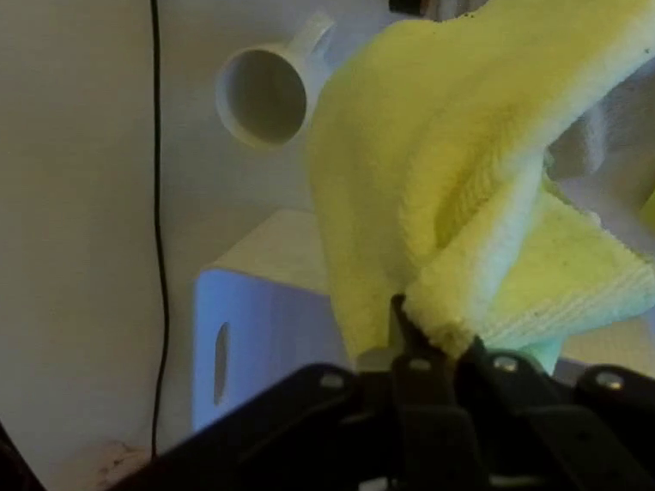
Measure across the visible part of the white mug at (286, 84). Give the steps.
Real size ≈ 10.2 cm
Edges: (220, 117), (326, 65)
Size in the image = √((326 − 220)² + (117 − 65)²) = 118 px
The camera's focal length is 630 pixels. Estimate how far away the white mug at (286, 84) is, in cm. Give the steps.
Distance from the camera = focal length × real size / size in the image = 630 × 10.2 / 118 = 54.5 cm
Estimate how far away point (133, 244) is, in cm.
74.8
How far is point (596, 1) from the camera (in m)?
0.164
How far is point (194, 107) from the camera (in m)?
0.643
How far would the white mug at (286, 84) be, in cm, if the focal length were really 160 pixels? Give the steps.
Distance from the camera = focal length × real size / size in the image = 160 × 10.2 / 118 = 13.8 cm
